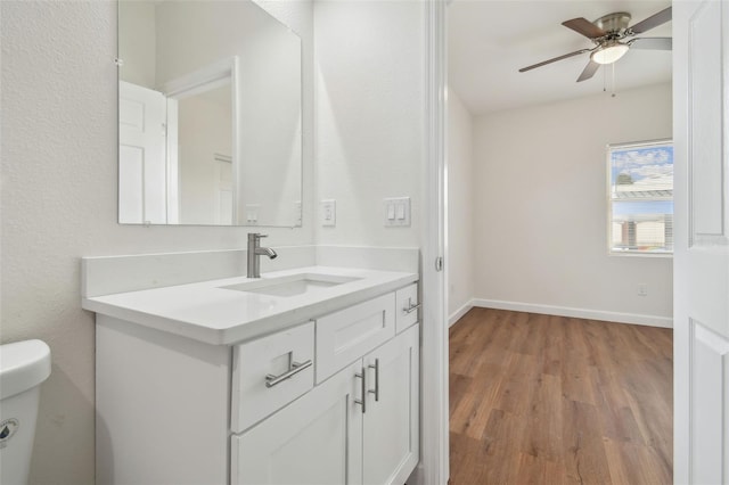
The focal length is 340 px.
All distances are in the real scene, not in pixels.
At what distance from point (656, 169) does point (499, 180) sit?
1.58 meters

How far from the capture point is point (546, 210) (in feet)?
13.7

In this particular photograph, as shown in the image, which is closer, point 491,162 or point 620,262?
point 620,262

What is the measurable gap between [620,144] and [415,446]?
4018 mm

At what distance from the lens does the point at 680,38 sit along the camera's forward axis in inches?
37.8

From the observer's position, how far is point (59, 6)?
0.87 m

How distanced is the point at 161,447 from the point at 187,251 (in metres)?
0.60

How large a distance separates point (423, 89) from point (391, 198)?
44 cm

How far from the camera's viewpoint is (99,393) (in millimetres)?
913

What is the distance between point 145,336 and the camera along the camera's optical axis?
779mm

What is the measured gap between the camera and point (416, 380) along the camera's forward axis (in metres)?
1.32

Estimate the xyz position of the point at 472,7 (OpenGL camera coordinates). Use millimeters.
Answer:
(739, 1616, -2367)

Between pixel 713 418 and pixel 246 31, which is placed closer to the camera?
pixel 713 418

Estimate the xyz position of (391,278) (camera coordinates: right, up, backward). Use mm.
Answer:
(94, -125, -1204)

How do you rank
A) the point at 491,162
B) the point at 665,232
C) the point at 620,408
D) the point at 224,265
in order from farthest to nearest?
1. the point at 491,162
2. the point at 665,232
3. the point at 620,408
4. the point at 224,265

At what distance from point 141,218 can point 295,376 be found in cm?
68

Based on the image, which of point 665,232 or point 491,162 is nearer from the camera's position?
point 665,232

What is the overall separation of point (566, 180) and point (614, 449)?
319 centimetres

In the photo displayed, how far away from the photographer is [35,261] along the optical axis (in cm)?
83

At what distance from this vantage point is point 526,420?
1866mm

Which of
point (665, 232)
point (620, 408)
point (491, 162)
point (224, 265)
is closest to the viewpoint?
point (224, 265)

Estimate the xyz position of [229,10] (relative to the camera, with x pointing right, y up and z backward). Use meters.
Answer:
(-0.51, 0.88, -1.30)

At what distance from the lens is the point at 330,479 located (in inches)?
35.1
